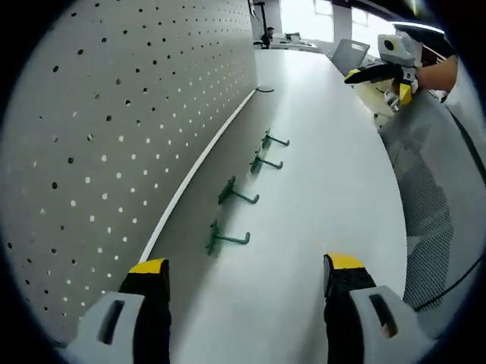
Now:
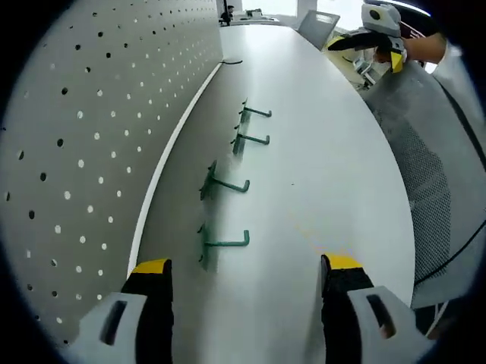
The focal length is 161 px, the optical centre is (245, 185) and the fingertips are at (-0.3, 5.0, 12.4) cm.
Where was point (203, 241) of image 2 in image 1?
[213, 234]
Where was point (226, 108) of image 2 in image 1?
[251, 135]
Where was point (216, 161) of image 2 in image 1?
[235, 176]
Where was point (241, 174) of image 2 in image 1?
[253, 190]
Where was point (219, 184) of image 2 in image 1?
[234, 194]
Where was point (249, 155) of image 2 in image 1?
[263, 175]
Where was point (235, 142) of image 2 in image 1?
[253, 163]
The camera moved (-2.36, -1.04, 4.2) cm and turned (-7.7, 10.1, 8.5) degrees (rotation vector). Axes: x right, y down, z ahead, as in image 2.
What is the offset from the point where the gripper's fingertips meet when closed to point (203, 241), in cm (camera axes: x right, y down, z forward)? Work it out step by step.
In image 1: (213, 234)
Lens distortion: small
With the camera's turn undone = (213, 234) rotated by (7.7, -10.1, -8.5) degrees = (190, 219)
Parallax in y = 219 - 241 = -22 px
Pixels from centre = 219 - 185 = 34 px
Depth = (focal length · move down - pixels from centre · move ahead) / parallax = (161 · (-1.04) - 34 · 4.2) / (-22) = (-167.44 - 142.8) / (-22) = -310.24 / (-22) = 14.1 cm
Right of the camera ≈ -3.9 cm
Down from the camera ≈ 5.3 cm
From the fingertips = (right, down, depth) - fingertips = (-3.9, 5.3, 14.1) - (-0.3, 5.0, 12.4) = (-3.6, 0.3, 1.7) cm
Between the fingers? no
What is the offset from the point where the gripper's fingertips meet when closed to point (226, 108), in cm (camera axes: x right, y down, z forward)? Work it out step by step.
In image 1: (251, 135)
Lens distortion: too large to triangulate
Depth by eye ≈ 23.6 cm
Right of the camera ≈ -3.0 cm
Down from the camera ≈ -12.3 cm
From the fingertips = (right, down, depth) - fingertips = (-3.0, -12.3, 23.6) - (-0.3, 5.0, 12.4) = (-2.7, -17.3, 11.2) cm
Between the fingers? no
